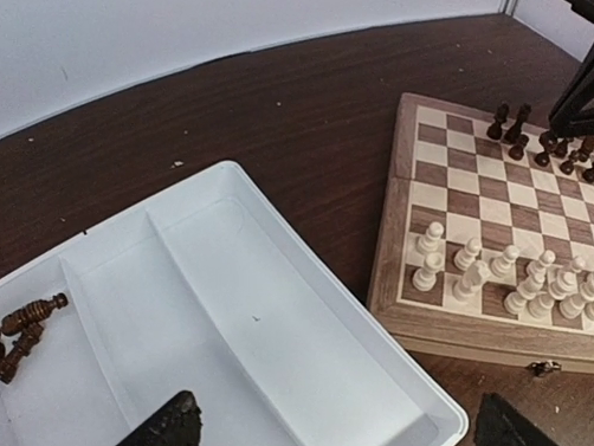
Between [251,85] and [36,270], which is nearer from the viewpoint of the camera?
[36,270]

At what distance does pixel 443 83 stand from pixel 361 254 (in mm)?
307

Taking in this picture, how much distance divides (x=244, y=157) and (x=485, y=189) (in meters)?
0.232

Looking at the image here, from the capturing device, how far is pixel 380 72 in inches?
19.47

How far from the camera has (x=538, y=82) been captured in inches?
20.38

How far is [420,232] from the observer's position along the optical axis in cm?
30.3

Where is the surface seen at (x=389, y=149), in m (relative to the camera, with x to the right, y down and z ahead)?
(0.096, -0.076, 0.400)

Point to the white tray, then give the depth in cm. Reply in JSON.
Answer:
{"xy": [241, 305], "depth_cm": 28.8}

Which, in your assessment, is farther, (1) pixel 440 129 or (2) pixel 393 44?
(2) pixel 393 44

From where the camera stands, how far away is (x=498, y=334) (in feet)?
0.820

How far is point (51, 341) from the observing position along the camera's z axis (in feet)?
0.860

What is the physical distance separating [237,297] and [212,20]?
38.8 centimetres

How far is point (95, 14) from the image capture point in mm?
401

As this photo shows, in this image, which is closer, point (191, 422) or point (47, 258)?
point (191, 422)

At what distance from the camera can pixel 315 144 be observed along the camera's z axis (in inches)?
15.77

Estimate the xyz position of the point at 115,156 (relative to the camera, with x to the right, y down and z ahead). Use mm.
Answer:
(-193, -68, 389)

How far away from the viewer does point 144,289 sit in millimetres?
294

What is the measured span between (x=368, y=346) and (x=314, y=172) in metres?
0.179
